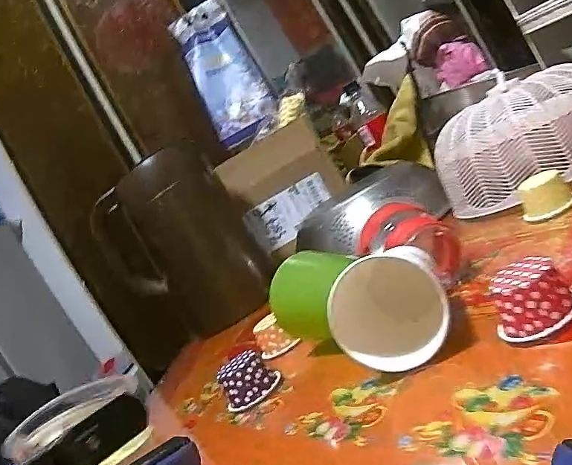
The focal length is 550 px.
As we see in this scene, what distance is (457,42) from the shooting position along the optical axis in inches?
31.03

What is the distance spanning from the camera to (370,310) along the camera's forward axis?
0.33m

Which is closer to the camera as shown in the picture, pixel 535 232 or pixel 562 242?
pixel 562 242

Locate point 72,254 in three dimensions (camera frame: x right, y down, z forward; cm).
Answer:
(-58.2, 4.5, 143.1)

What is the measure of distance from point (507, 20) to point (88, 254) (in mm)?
1245

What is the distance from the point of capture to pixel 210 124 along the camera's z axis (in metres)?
1.36

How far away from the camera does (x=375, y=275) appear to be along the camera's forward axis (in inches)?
12.57

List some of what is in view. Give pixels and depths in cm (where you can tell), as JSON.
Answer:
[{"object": "white mesh food cover", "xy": [533, 139]}, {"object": "green cup", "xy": [303, 292], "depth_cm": 42.2}, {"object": "white paper cup", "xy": [392, 310], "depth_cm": 32.3}]

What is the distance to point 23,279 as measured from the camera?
1.83 metres

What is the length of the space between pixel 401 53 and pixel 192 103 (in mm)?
665

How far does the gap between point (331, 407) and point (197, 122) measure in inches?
44.37

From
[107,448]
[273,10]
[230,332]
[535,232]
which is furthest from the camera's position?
[273,10]

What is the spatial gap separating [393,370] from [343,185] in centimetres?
57.4

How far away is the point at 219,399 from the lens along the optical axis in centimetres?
48.8

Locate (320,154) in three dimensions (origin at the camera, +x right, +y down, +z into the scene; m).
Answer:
(0.052, -0.123, 0.869)

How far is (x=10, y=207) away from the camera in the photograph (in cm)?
197.8

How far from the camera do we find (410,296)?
0.32 meters

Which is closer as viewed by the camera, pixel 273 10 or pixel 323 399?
pixel 323 399
